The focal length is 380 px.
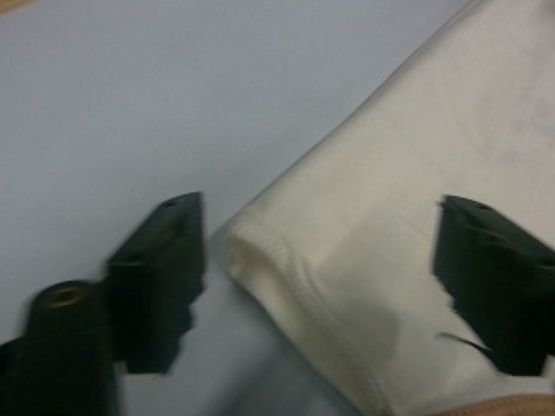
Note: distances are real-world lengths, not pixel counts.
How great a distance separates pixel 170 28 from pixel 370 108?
0.103 meters

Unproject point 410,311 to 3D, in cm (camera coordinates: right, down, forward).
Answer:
(4.4, 3.4, 12.4)

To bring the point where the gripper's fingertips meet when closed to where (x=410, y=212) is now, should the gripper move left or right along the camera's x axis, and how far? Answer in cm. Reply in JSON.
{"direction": "right", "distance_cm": 3.8}

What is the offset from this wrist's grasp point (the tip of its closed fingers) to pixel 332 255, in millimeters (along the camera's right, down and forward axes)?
(7, 9, 18)

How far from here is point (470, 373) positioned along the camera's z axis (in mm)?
116

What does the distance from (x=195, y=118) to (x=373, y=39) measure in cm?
10.3

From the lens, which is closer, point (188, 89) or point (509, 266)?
point (509, 266)

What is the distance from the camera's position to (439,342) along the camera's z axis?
0.120 m

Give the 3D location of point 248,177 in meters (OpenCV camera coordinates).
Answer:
(-0.011, -0.012, 0.144)

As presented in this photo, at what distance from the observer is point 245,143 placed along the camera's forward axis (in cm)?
15.2

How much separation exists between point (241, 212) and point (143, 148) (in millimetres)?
47

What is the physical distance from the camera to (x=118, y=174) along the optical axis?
0.140 m

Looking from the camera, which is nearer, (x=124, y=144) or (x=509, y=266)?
(x=509, y=266)

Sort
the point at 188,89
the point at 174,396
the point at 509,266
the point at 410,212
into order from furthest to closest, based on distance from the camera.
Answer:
the point at 188,89, the point at 410,212, the point at 174,396, the point at 509,266

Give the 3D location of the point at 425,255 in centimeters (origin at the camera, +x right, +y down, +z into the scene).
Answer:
(5.3, 1.7, 13.4)

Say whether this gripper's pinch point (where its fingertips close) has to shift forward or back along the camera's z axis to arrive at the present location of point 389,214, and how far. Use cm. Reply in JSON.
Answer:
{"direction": "forward", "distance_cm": 2.8}

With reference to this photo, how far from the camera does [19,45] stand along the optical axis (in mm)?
168

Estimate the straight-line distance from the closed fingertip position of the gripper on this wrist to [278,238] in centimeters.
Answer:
2.2

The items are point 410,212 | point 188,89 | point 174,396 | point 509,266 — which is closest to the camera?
point 509,266

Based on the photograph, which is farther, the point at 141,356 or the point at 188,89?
the point at 188,89

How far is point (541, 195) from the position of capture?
0.152m

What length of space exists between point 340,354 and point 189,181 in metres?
0.080

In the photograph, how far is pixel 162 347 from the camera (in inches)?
2.78

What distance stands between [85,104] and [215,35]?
0.226ft

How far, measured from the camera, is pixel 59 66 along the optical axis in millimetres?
163

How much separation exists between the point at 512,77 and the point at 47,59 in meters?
0.220

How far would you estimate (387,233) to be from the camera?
0.137 metres
